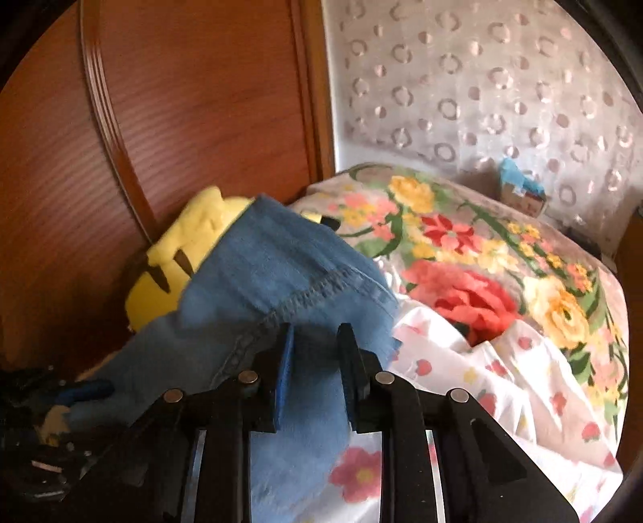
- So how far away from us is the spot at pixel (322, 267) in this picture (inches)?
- Roughly 5.2 inches.
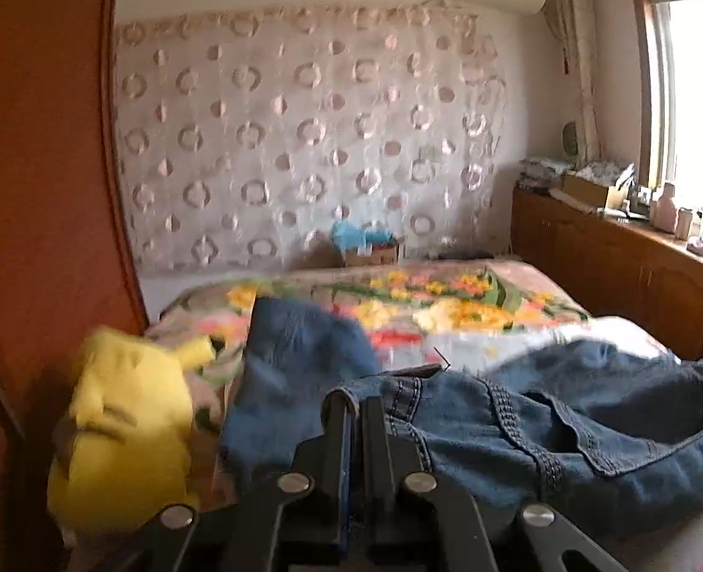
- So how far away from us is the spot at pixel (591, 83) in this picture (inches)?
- Roughly 67.1 inches.
